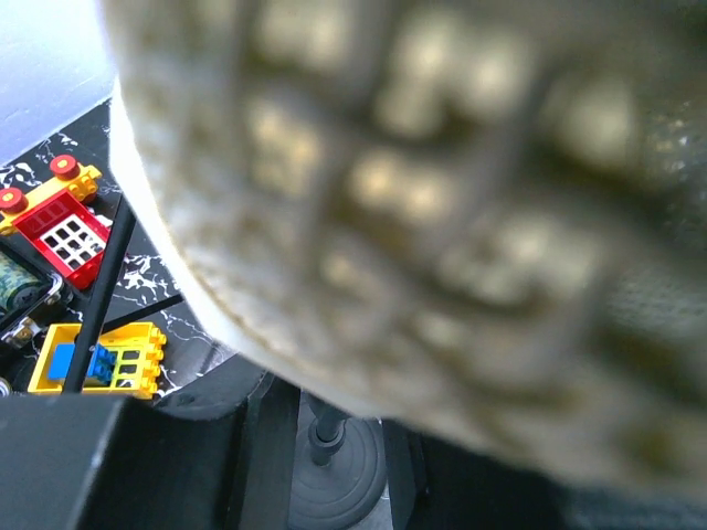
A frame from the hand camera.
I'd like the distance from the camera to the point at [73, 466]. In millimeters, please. Around 30mm.
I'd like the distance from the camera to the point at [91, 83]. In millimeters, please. Around 610mm.
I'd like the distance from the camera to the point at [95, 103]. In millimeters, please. Around 625mm.
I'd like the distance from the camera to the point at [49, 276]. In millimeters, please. Around 429mm.
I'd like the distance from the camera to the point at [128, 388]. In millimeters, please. Around 394mm.
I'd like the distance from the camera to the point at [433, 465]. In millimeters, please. Around 40mm.
